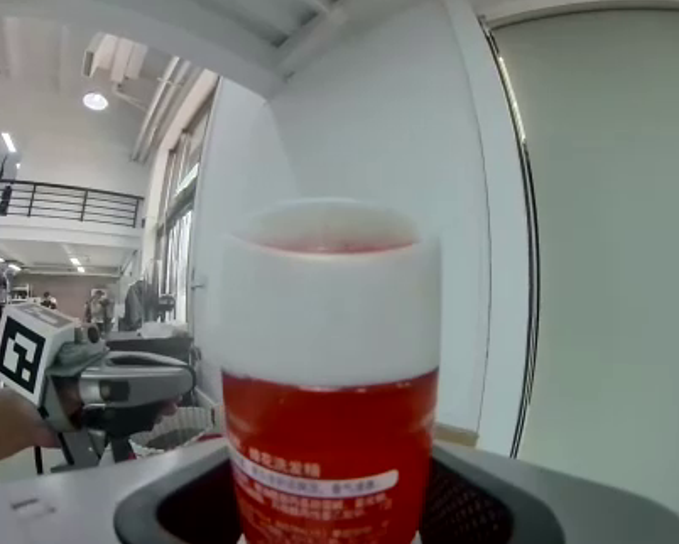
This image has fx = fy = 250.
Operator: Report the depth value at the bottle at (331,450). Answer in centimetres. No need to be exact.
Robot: Approx. 6 centimetres
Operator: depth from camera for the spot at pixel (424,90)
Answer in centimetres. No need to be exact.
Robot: Approx. 86 centimetres
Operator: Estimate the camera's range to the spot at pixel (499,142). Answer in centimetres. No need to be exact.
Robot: Approx. 64 centimetres
